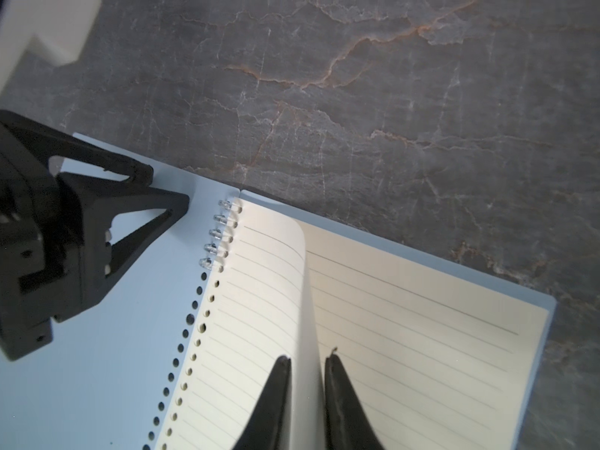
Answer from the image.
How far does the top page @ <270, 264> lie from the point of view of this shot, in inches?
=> 6.4 inches
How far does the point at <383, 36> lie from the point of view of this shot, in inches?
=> 6.2 inches
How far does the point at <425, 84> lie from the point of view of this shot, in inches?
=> 5.8 inches
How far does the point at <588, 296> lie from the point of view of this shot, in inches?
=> 4.6 inches
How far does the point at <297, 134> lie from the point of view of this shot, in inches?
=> 6.6 inches
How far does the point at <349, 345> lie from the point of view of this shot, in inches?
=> 5.7 inches
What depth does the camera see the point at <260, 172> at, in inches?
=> 6.8 inches
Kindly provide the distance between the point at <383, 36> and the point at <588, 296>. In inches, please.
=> 6.8 inches
